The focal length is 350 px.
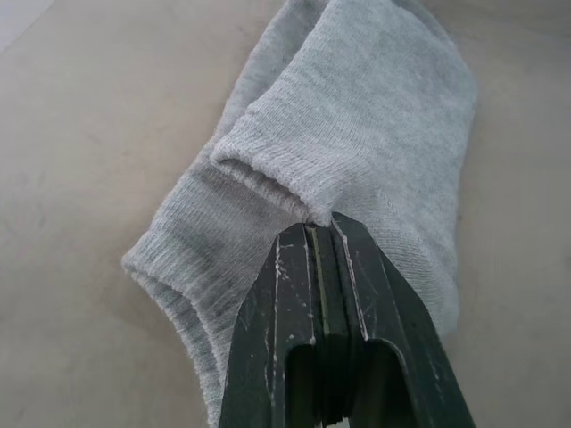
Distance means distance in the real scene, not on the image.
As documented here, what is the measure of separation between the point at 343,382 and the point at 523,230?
0.116 m

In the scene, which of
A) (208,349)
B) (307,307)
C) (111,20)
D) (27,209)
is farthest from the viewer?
(111,20)

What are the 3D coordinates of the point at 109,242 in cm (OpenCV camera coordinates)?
(-5.9, 1.0, 11.7)

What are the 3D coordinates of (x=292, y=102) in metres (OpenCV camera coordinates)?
(0.002, -0.037, 0.117)

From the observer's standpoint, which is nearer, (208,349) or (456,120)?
(208,349)

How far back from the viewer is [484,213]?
14.0 centimetres

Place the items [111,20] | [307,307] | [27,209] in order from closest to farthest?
[307,307]
[27,209]
[111,20]

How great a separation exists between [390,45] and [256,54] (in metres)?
0.057

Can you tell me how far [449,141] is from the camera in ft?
0.469

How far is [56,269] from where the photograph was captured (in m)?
0.113

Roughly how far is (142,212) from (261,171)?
0.051 meters

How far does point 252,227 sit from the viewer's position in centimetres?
10.5

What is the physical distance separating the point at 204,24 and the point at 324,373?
18.4 cm

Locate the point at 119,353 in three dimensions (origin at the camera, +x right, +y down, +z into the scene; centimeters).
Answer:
(-4.8, 4.1, 10.1)

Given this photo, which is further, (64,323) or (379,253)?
(64,323)

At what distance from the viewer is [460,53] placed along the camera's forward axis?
0.192m

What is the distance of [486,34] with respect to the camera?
0.660 ft

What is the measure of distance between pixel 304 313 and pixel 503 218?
11.7cm

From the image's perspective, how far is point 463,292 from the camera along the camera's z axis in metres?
0.122

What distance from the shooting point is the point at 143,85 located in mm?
158

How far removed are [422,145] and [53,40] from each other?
180 millimetres

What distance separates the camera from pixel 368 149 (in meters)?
0.123

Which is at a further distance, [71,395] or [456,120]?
[456,120]
